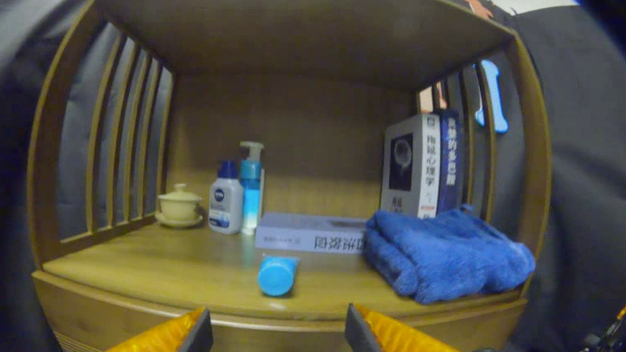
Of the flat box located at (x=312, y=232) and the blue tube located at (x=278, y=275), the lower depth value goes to the blue tube.
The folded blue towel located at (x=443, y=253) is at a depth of 22.0 cm.
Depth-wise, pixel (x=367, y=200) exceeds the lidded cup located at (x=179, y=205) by 14.2 cm.
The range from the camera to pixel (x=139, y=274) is 21.2 cm.
